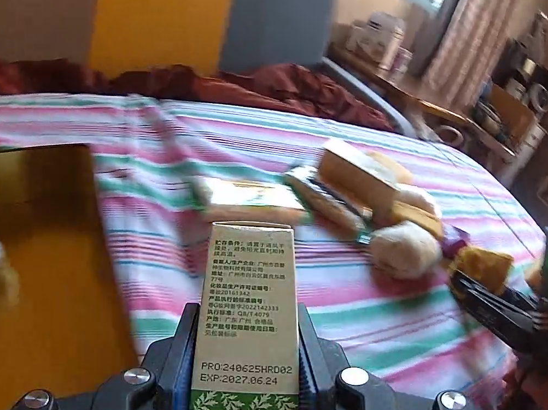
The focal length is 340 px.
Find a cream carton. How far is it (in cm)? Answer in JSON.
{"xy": [244, 382], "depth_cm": 8.4}
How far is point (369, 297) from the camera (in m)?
0.270
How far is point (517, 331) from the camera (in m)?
0.192
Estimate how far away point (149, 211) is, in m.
0.270
